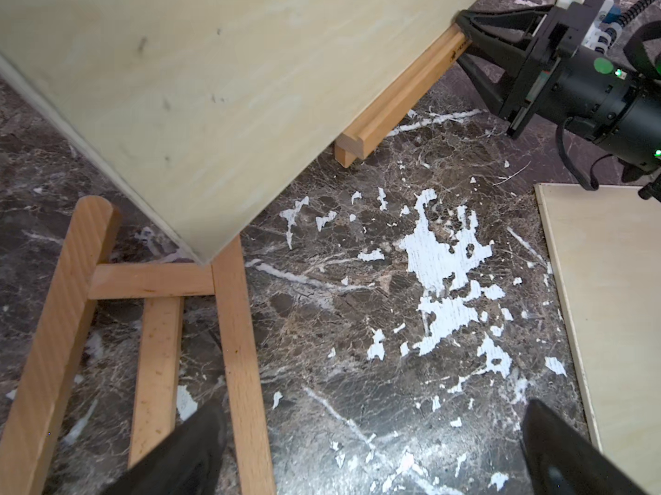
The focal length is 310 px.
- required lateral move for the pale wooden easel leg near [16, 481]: left
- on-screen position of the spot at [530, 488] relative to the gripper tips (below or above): below
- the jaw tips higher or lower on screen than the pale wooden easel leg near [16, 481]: higher
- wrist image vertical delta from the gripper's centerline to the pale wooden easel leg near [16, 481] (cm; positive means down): +8
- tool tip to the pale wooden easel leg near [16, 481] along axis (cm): 2
